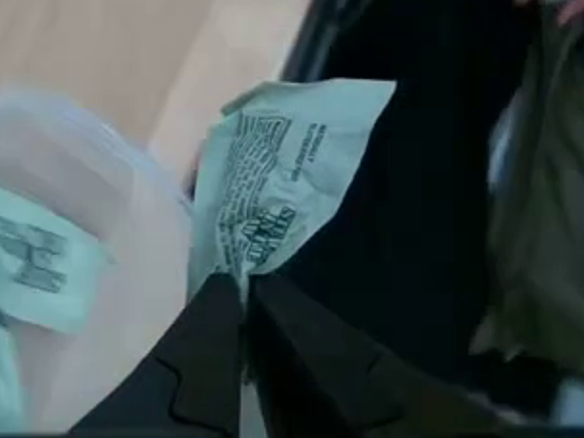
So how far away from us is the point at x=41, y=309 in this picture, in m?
~0.182 m.
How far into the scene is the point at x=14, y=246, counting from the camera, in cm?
~17.2 cm.
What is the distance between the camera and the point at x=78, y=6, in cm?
~19.8 cm.
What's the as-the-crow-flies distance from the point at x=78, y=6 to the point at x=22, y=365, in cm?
~12.0 cm.
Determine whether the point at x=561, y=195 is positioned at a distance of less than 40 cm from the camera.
Nope.
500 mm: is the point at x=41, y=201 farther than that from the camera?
Nope.
